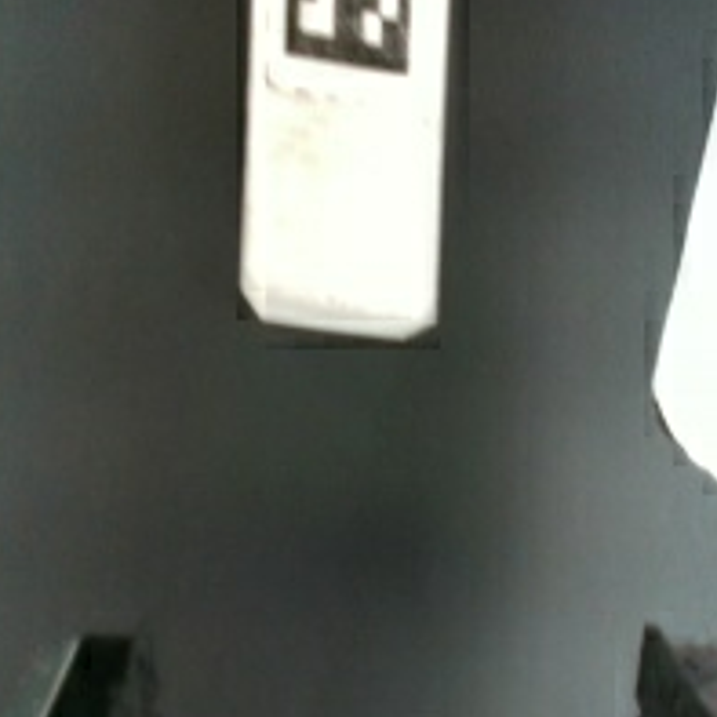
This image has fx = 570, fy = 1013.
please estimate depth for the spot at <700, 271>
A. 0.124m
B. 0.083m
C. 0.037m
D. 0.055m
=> A. 0.124m
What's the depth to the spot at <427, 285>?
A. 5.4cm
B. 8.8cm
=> B. 8.8cm
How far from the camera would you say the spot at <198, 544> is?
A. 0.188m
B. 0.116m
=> B. 0.116m
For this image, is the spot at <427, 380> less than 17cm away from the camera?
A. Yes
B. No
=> A. Yes
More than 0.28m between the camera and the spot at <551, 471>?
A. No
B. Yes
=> A. No
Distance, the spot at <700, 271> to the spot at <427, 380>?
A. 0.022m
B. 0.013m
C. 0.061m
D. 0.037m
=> C. 0.061m
